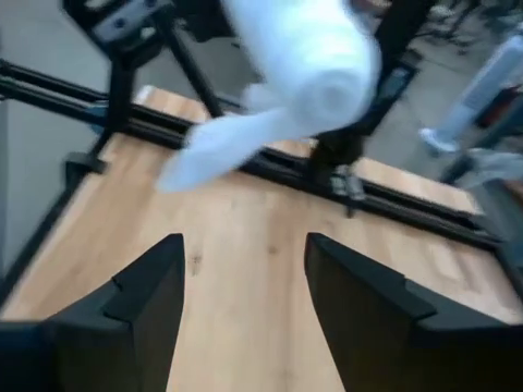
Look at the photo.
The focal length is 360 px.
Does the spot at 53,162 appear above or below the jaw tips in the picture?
In the picture, the spot at 53,162 is above the jaw tips.

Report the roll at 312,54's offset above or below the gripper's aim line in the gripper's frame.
Go 5.7 cm up.

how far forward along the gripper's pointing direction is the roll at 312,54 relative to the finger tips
Close to 0.8 cm.

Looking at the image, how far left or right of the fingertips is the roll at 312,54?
About 1.7 cm to the right, I think.

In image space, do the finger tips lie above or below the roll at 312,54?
The finger tips appear below the roll at 312,54 in the image.

